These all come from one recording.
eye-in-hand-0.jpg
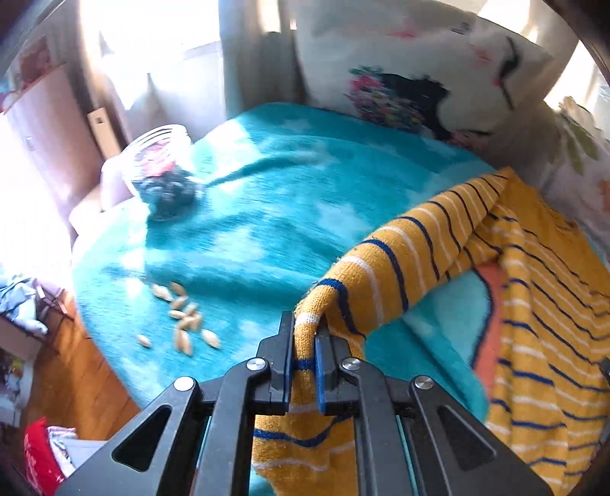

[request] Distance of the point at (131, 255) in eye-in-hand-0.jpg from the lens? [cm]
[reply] 20.4cm
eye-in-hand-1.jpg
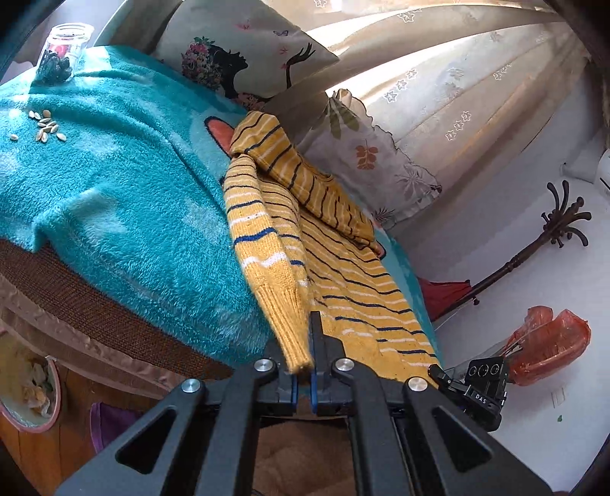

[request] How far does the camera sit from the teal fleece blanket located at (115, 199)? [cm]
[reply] 14.6cm
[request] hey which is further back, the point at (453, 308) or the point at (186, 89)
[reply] the point at (453, 308)
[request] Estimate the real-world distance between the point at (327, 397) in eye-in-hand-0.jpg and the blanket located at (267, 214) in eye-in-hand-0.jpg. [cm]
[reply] 18.7cm
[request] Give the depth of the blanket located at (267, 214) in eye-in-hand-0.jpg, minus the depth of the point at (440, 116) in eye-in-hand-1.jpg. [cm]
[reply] -31.6cm
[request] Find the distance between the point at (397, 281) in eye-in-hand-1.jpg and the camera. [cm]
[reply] 58.4cm
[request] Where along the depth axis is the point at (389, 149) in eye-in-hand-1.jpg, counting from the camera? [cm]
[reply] 59.0cm
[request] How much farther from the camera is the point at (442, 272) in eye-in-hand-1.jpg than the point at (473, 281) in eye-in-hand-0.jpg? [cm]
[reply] 78.8cm
